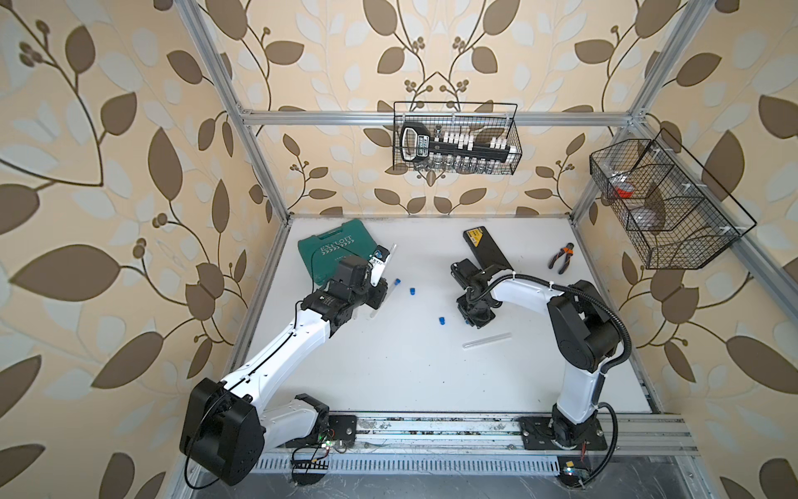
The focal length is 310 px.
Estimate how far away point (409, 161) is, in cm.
92.1
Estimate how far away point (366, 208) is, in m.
1.241
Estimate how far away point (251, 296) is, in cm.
106.1
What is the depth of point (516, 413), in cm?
78.5
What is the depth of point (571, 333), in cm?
50.0
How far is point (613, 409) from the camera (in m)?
0.693
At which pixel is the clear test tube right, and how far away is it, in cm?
(508, 334), 92.5 cm
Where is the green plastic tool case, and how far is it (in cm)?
(323, 255), 105.0 cm
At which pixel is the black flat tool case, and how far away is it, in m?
(483, 248), 1.100 m
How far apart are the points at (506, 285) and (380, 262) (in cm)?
28.8
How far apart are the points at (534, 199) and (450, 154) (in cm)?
49.4
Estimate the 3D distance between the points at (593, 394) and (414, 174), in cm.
83.6
